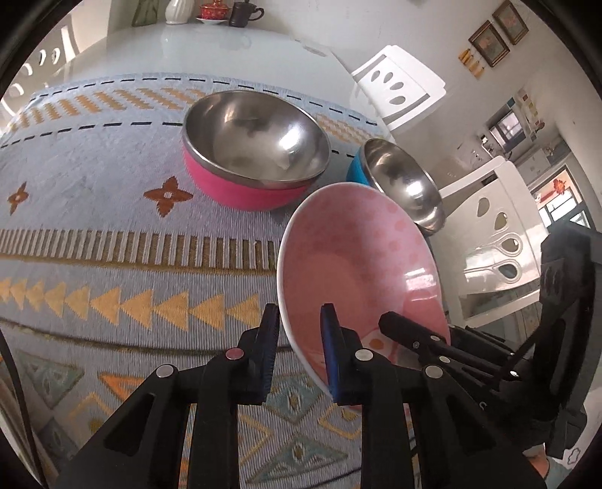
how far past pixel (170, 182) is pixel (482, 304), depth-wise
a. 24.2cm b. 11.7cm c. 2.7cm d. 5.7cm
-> a
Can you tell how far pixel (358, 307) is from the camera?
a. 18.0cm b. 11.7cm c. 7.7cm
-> a
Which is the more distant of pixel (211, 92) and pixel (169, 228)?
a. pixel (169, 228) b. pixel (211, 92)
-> b
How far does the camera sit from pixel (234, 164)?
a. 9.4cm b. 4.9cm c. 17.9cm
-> c
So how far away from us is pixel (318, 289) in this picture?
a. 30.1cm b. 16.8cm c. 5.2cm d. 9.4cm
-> b
